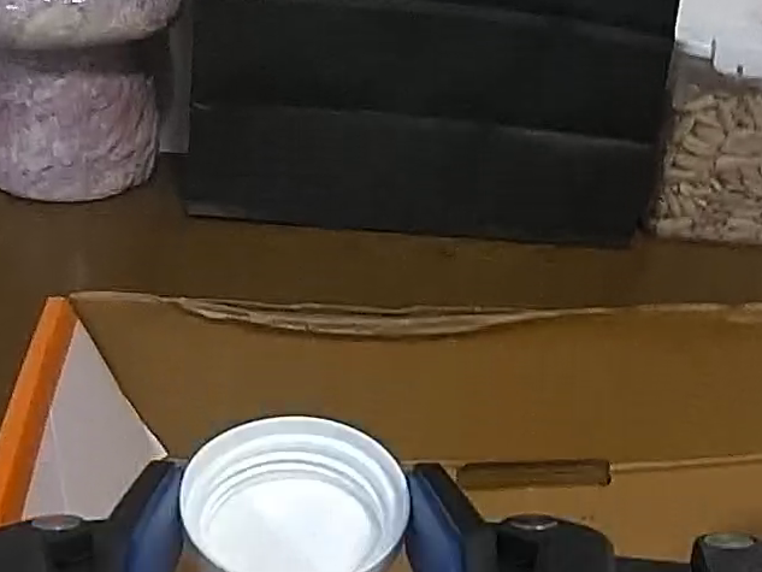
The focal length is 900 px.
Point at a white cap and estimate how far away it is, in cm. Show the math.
Position in the image: (294, 517)
Endpoints: (183, 522), (407, 522)
Size in the image = 407 − 183 = 224 px
Real size ≈ 3.4 cm
Distance = focal length × real size ÷ size in the image = 900 × 3.4 ÷ 224 = 13.7 cm
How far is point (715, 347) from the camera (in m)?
0.303
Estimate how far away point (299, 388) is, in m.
0.300
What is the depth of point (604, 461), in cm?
32.5
